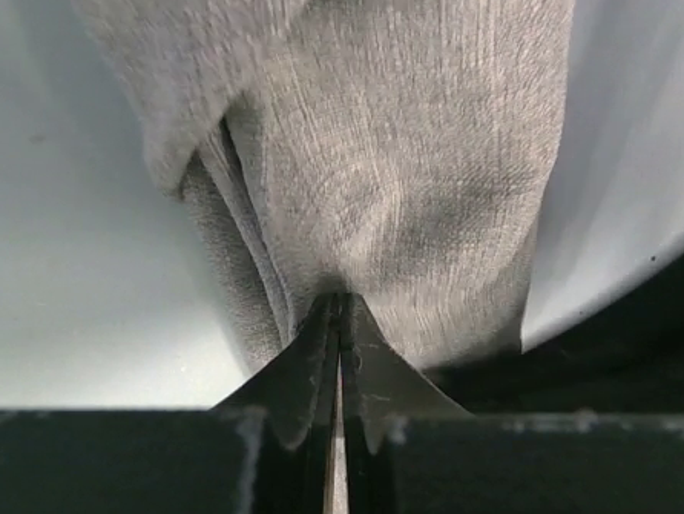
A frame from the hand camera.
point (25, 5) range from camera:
8.3 cm
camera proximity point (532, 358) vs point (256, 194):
point (256, 194)
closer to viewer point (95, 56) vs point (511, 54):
point (95, 56)
